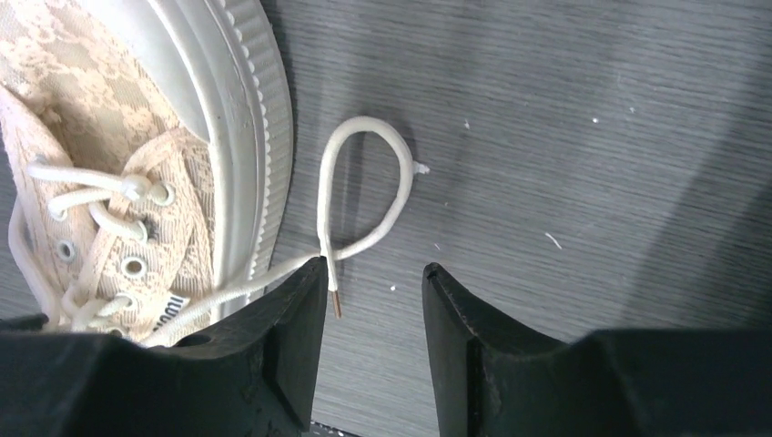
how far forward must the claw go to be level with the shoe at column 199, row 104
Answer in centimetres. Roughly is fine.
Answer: 2cm
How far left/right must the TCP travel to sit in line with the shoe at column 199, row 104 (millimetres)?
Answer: 52mm left
